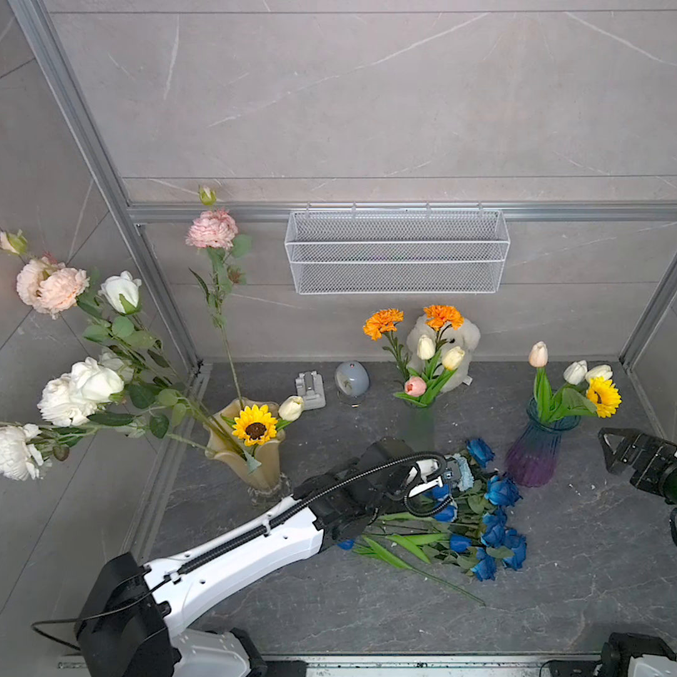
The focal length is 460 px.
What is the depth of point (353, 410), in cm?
112.9
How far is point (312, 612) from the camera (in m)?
0.83
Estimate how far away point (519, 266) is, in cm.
105.1
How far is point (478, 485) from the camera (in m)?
0.92
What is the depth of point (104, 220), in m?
0.90
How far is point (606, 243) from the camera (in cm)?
100.2
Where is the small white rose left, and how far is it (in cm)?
(10, 450), 52.6 cm
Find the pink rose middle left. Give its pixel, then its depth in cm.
(211, 229), 74.8 cm
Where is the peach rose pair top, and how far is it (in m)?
(48, 285), 0.625 m
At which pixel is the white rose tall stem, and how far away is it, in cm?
(121, 290), 70.2 cm
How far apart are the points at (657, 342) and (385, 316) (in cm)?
79.5
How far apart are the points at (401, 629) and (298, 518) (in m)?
0.42
